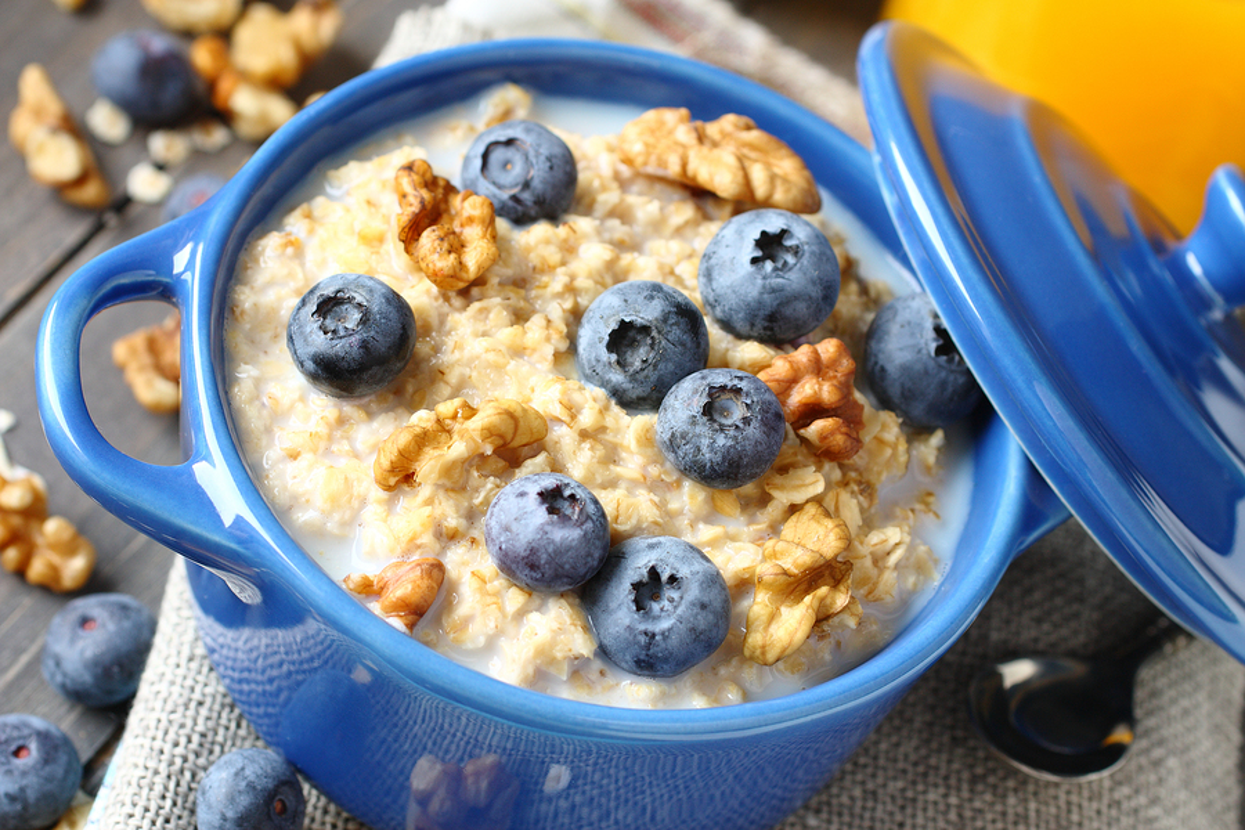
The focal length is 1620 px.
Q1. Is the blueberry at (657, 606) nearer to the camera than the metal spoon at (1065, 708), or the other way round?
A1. The blueberry.

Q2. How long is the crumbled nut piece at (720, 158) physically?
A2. 2.7 cm.

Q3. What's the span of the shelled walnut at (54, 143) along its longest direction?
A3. 2.4 cm.

